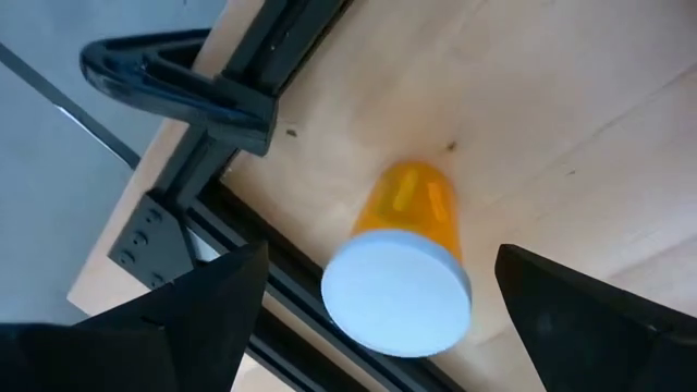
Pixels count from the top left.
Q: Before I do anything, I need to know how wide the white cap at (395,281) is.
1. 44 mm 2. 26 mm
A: 1.
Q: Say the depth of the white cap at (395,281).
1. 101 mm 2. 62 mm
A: 1.
